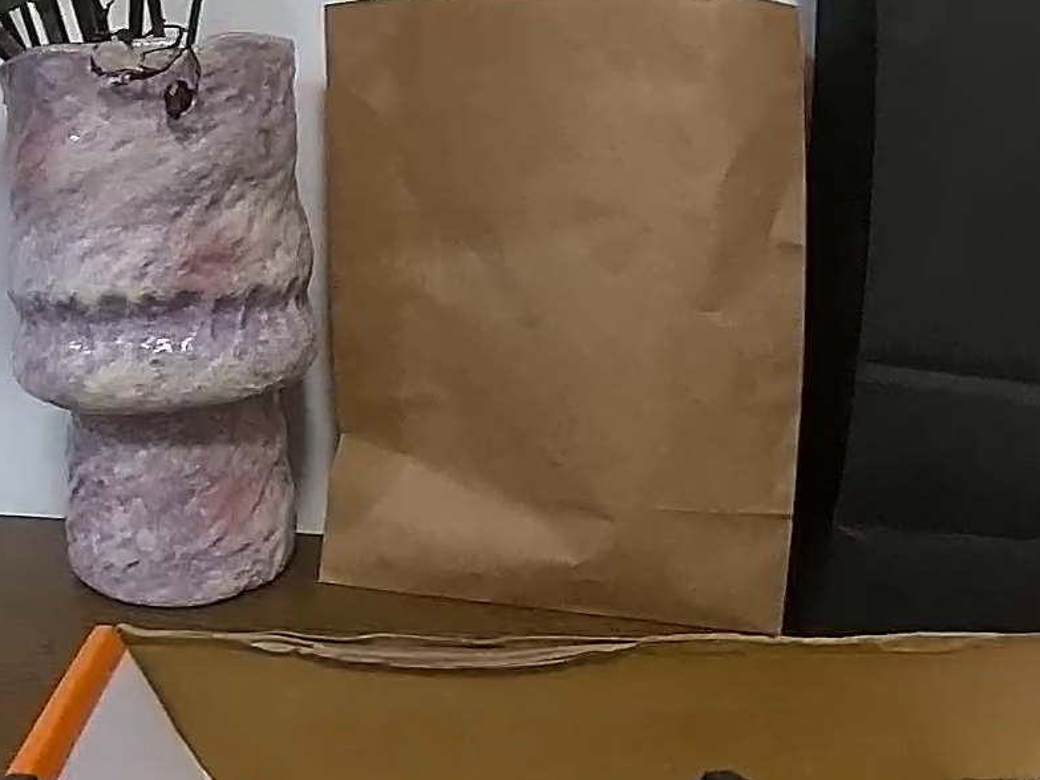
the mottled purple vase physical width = 12.4 cm.
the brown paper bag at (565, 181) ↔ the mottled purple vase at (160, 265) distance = 16.6 cm.
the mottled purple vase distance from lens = 36.1 cm.
